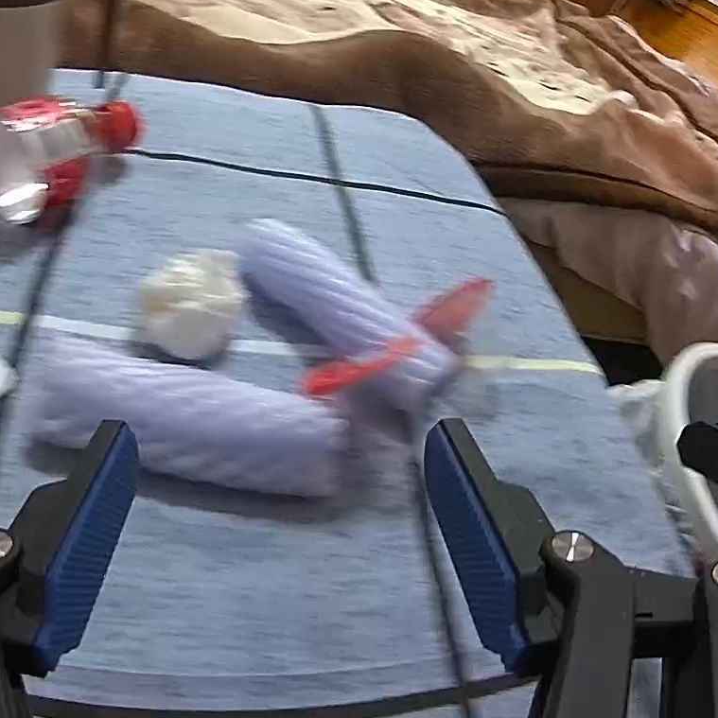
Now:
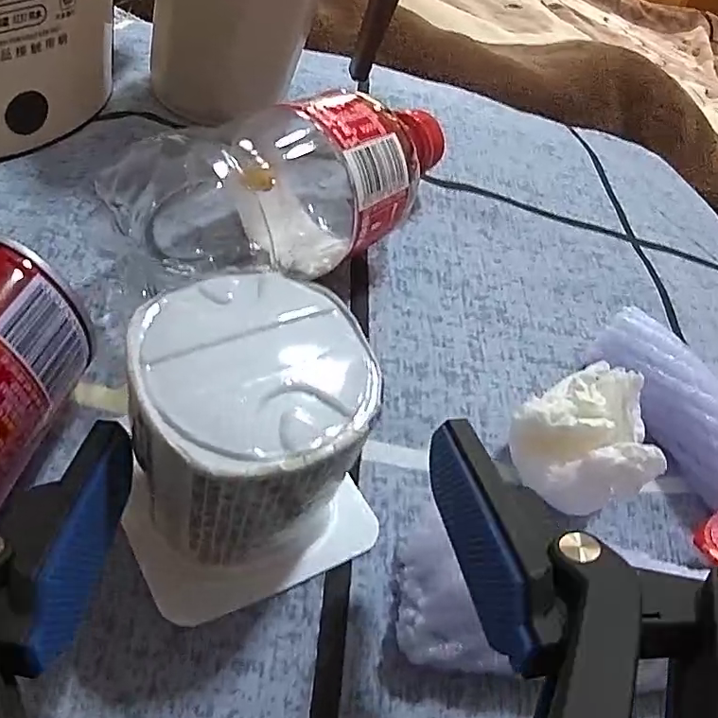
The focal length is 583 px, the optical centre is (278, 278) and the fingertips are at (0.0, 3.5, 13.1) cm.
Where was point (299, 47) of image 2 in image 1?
[47, 68]
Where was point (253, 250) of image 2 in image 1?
out of view
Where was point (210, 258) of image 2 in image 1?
out of view
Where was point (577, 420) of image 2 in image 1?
[170, 284]
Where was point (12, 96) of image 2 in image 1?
out of view
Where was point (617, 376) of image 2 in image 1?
[211, 256]
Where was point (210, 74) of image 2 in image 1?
out of view
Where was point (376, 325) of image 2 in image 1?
[67, 250]
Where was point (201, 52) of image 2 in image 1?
out of view
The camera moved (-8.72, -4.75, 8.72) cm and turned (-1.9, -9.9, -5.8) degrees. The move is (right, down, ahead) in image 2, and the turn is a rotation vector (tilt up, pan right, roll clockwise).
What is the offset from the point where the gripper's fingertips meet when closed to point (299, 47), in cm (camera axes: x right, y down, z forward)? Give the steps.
Same point in image 1: (47, 68)
Lens distortion: too large to triangulate
Estimated depth ≈ 27.0 cm
Right of the camera ≈ 1.0 cm
Down from the camera ≈ -11.3 cm
From the fingertips = (right, down, depth) - fingertips = (1.0, -11.3, 27.0) - (0.0, 3.5, 13.1) = (1.0, -14.8, 13.9) cm
Would closing now pinch that exact spot? no
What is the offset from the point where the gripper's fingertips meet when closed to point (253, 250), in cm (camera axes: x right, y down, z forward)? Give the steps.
Same point in image 1: out of view, so can't triangulate
Estimated depth ≈ 15.4 cm
Right of the camera = (x - centre x) * depth / focal length = (253 - 278) * 15.4 / 583 = -0.7 cm
Down from the camera = (y - centre y) * depth / focal length = (250 - 278) * 15.4 / 583 = -0.7 cm
From the fingertips = (right, down, depth) - fingertips = (-0.7, -0.7, 15.4) - (0.0, 3.5, 13.1) = (-0.7, -4.2, 2.3) cm
Would closing now pinch that exact spot? no
